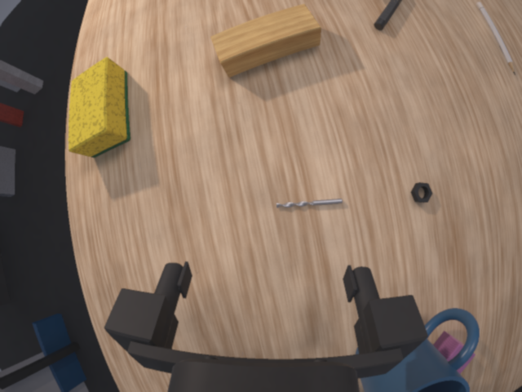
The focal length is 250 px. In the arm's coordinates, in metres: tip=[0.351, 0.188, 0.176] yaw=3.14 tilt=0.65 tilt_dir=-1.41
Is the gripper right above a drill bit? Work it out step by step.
Drill bit: pixel (312, 203)
Spot straight below the gripper: (281, 247)
Gap right in the image ~ 0.025 m
Gap up in the image ~ 0.036 m
Image right, in the arm's axes = (cos(yaw), sin(yaw)) = (cos(3.14), sin(3.14)) = (-1.000, 0.002)
Image up, in the arm's axes = (-sin(yaw), cos(yaw)) = (-0.002, -1.000)
Move = gap right * image right + gap up * image up = 0.025 * (-1.000, 0.002) + 0.036 * (-0.002, -1.000) = (-0.025, -0.036) m
Goal = tip + move = (0.351, 0.188) + (-0.025, -0.036) = (0.326, 0.152) m
Distance to move = sqrt((-0.025)**2 + (-0.036)**2) = 0.044 m
Lined up (within 0.02 m)? 0.044 >= 0.02, so no
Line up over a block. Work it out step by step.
Block: pixel (267, 39)
Spot straight below the gripper: (281, 247)
Gap right in the image ~ -0.010 m
Gap up in the image ~ 0.173 m
Image right, in the arm's axes = (cos(yaw), sin(yaw)) = (cos(3.14), sin(3.14)) = (-1.000, 0.002)
Image up, in the arm's axes = (-sin(yaw), cos(yaw)) = (-0.002, -1.000)
Move = gap right * image right + gap up * image up = -0.010 * (-1.000, 0.002) + 0.173 * (-0.002, -1.000) = (0.010, -0.173) m
Goal = tip + move = (0.351, 0.188) + (0.010, -0.173) = (0.361, 0.015) m
Distance to move = sqrt(0.010**2 + (-0.173)**2) = 0.173 m
Already lined up (within 0.02 m)? 0.173 >= 0.02, so no
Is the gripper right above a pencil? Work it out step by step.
Pencil: pixel (386, 14)
Spot straight below the gripper: (281, 247)
Gap right in the image ~ 0.111 m
Gap up in the image ~ 0.229 m
Image right, in the arm's axes = (cos(yaw), sin(yaw)) = (cos(3.14), sin(3.14)) = (-1.000, 0.002)
Image up, in the arm's axes = (-sin(yaw), cos(yaw)) = (-0.002, -1.000)
Move = gap right * image right + gap up * image up = 0.111 * (-1.000, 0.002) + 0.229 * (-0.002, -1.000) = (-0.111, -0.229) m
Goal = tip + move = (0.351, 0.188) + (-0.111, -0.229) = (0.240, -0.041) m
Distance to move = sqrt((-0.111)**2 + (-0.229)**2) = 0.254 m
Lined up (within 0.02 m)? 0.254 >= 0.02, so no
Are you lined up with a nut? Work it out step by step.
Nut: pixel (425, 189)
Spot straight below the gripper: (281, 247)
Gap right in the image ~ 0.125 m
Gap up in the image ~ 0.048 m
Image right, in the arm's axes = (cos(yaw), sin(yaw)) = (cos(3.14), sin(3.14)) = (-1.000, 0.002)
Image up, in the arm's axes = (-sin(yaw), cos(yaw)) = (-0.002, -1.000)
Move = gap right * image right + gap up * image up = 0.125 * (-1.000, 0.002) + 0.048 * (-0.002, -1.000) = (-0.125, -0.048) m
Goal = tip + move = (0.351, 0.188) + (-0.125, -0.048) = (0.226, 0.140) m
Distance to move = sqrt((-0.125)**2 + (-0.048)**2) = 0.134 m
Lined up (within 0.02 m)? 0.134 >= 0.02, so no
